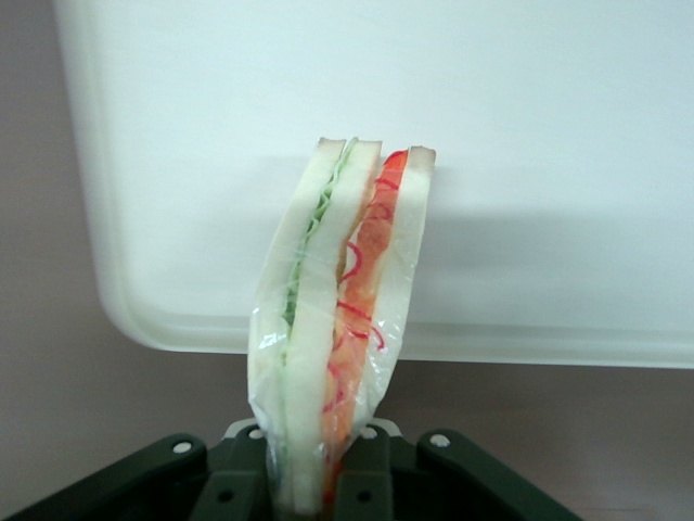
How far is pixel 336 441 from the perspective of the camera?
0.345 feet

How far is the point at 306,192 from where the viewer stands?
0.14m

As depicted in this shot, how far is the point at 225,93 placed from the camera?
205mm

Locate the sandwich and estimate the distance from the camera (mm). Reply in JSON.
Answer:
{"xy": [335, 316], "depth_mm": 116}

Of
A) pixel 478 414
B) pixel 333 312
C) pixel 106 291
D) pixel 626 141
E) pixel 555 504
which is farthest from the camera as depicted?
pixel 478 414

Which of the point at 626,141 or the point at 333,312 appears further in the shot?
the point at 626,141

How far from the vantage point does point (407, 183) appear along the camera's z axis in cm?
14.1

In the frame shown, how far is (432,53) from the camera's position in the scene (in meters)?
0.20

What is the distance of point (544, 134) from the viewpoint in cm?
20.8

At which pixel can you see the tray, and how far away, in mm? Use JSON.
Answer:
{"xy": [541, 129], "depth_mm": 207}

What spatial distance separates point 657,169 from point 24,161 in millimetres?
325

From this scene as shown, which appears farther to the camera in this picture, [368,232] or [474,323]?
[474,323]

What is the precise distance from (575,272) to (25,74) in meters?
0.30

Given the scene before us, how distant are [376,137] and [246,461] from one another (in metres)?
0.16

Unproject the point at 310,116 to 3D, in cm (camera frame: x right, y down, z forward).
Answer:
(-1.9, -7.4, 20.7)

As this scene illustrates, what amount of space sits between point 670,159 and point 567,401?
0.480 ft

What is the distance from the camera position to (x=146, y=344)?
247 mm

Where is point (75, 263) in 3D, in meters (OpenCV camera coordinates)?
(-0.154, -0.002, 0.234)

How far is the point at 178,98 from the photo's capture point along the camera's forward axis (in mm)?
205
